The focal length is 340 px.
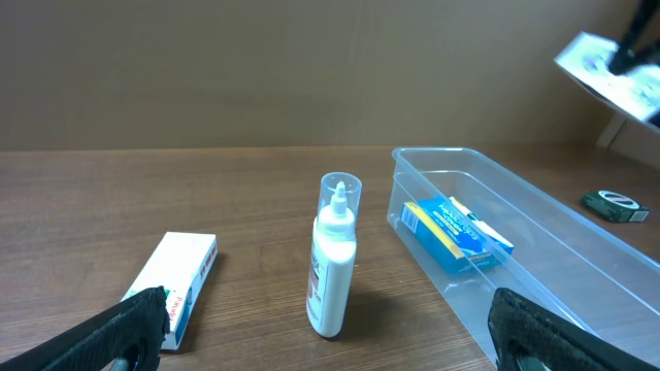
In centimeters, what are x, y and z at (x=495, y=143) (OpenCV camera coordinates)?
(40.4, -10.5, 81.7)

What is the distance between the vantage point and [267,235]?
15.77 inches

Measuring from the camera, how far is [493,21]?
2.117ft

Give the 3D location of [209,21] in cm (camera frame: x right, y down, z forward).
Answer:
(-18.2, -24.9, 49.9)

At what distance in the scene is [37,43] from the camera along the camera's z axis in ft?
1.480

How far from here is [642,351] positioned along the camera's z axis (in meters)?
0.275

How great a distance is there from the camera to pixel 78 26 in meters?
0.454

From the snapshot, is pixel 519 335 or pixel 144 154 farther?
pixel 144 154

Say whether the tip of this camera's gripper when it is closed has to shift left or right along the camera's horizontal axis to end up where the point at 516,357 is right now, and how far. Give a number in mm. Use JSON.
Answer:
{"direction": "right", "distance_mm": 48}

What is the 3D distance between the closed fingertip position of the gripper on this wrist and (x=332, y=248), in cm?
14.8

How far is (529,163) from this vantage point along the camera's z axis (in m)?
0.723

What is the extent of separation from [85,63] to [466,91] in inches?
27.00

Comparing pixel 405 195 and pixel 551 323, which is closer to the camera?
pixel 551 323

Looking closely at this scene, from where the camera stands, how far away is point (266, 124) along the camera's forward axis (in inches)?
24.06

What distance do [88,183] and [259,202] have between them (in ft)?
0.768

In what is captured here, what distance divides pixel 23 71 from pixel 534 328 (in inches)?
25.25

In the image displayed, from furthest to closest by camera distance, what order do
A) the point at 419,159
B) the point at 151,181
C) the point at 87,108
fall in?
the point at 87,108
the point at 151,181
the point at 419,159

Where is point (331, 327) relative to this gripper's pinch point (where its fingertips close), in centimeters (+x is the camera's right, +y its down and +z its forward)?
(0.2, 8.4, 18.4)

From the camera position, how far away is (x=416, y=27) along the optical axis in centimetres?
60.3

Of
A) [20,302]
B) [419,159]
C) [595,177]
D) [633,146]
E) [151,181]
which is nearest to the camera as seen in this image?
[20,302]

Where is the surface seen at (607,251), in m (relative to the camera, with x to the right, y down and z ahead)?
(0.250, 0.059, 0.299)

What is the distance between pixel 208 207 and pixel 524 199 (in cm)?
38.4

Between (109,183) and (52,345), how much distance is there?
47.1 centimetres

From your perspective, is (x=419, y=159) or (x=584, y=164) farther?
(x=584, y=164)

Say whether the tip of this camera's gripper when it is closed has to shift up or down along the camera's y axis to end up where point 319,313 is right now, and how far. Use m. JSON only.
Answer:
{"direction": "down", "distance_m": 0.071}

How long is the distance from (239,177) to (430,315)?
33.6cm

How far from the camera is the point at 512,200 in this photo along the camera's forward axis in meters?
0.396
